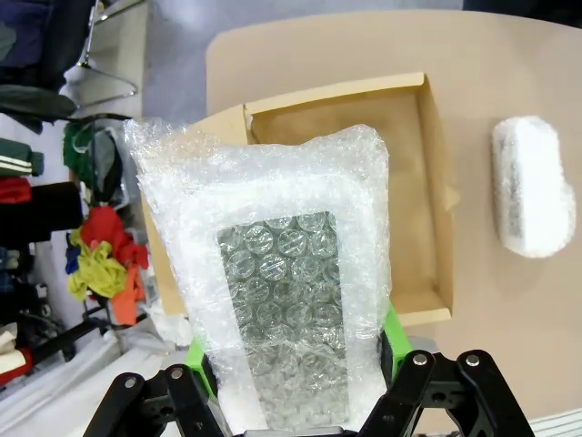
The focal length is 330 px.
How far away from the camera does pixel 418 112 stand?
13.88 inches

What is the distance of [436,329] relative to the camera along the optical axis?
38.7 cm

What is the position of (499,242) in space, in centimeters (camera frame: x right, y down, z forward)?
(25.4, 2.3, 35.3)

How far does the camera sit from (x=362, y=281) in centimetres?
11.1

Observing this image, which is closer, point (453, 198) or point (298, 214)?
point (298, 214)

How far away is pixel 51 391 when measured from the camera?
1064mm

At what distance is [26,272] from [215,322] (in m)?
2.55

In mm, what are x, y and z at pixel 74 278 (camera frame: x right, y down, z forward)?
(-1069, 263, 1347)

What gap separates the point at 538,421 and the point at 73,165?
1.91m

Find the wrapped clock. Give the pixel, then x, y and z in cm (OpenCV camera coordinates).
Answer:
(283,301), at (-0.4, 2.6, 11.0)

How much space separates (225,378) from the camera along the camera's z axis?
0.381 ft

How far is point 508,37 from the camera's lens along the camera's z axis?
0.31m

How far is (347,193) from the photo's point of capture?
0.337 ft

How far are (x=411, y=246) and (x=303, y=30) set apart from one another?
30.1 centimetres

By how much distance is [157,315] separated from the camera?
1461 mm

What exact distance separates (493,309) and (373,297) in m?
0.35

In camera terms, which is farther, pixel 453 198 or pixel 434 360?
pixel 453 198

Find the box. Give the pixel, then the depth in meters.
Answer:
[420,218], 0.371 meters

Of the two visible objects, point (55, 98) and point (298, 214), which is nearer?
point (298, 214)
